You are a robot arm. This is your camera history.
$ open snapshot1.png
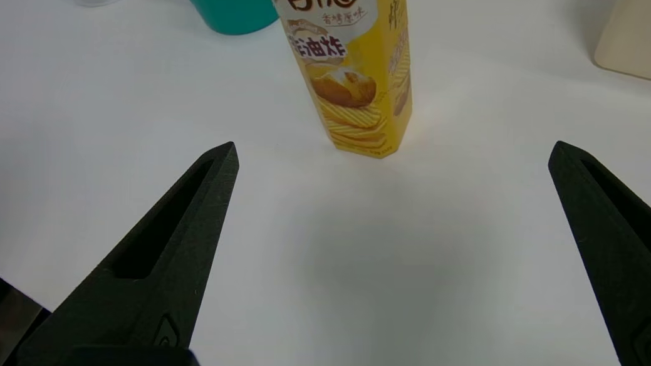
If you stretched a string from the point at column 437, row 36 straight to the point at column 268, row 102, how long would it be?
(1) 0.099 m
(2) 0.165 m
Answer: (2)
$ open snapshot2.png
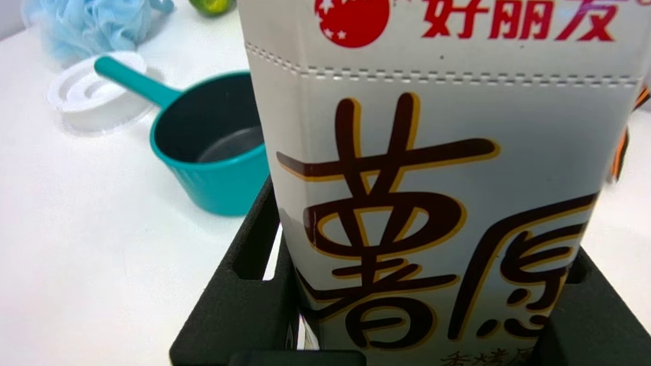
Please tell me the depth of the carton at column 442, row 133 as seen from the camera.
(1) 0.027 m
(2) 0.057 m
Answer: (2)
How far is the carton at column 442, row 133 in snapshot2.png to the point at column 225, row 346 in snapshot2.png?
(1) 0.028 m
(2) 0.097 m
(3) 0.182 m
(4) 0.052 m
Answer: (4)
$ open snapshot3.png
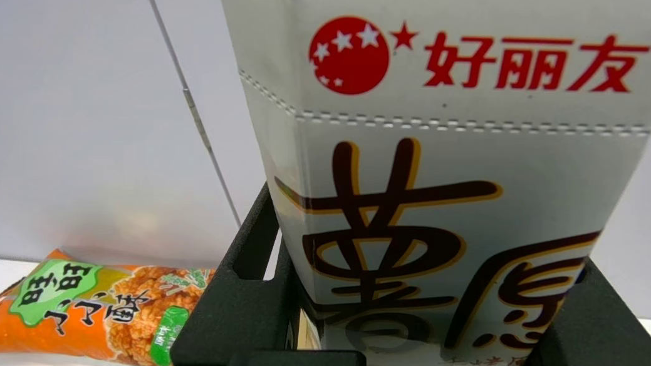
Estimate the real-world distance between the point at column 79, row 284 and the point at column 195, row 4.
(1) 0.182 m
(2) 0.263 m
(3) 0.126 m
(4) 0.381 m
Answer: (2)
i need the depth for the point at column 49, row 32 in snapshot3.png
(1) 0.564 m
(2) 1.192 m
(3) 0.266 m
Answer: (3)
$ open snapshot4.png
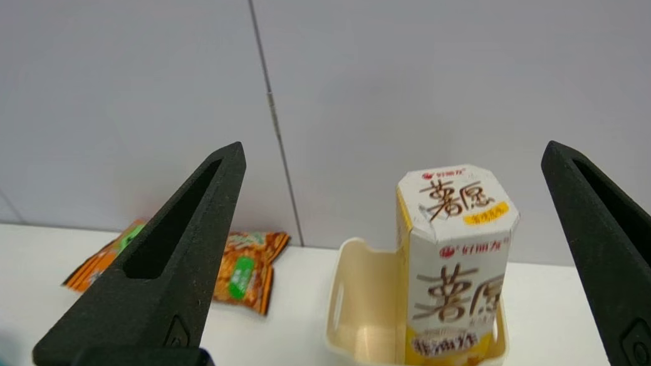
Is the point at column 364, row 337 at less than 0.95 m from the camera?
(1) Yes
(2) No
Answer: (1)
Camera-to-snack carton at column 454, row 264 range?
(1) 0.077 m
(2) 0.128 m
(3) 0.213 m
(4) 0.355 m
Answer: (3)
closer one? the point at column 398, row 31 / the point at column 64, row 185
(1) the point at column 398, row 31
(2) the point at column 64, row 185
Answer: (1)
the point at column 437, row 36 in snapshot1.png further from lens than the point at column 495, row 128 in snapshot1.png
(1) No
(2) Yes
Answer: (2)
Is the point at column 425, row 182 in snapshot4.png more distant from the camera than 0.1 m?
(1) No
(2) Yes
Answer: (2)
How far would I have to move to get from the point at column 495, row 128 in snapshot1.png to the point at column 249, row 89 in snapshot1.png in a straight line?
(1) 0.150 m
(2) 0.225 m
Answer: (2)
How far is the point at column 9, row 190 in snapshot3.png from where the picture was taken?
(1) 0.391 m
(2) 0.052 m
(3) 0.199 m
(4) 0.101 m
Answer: (1)
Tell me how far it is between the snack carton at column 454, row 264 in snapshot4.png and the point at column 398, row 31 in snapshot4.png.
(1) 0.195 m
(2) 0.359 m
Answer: (1)
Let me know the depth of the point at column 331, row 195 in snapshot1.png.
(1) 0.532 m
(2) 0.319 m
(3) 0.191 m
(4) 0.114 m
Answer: (2)
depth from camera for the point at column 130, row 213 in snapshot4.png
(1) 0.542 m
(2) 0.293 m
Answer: (1)
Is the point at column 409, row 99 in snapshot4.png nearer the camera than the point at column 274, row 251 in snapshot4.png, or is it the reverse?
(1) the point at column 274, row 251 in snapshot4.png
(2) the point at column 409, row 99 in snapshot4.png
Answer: (2)
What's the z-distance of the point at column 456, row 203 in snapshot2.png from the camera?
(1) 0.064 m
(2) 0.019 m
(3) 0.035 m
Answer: (1)
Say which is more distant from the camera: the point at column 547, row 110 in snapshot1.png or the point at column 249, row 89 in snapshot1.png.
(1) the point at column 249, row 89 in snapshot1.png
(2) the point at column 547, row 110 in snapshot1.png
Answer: (1)
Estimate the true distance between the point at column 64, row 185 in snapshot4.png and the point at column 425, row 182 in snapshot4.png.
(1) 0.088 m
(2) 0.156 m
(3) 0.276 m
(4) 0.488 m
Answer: (4)
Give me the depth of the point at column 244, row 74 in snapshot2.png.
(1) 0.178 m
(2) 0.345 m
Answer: (2)
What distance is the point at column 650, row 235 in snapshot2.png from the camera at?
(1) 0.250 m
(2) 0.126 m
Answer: (1)
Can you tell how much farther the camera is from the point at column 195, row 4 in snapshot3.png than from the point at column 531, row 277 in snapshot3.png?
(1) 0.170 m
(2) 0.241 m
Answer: (1)
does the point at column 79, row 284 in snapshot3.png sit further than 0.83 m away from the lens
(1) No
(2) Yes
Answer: (1)
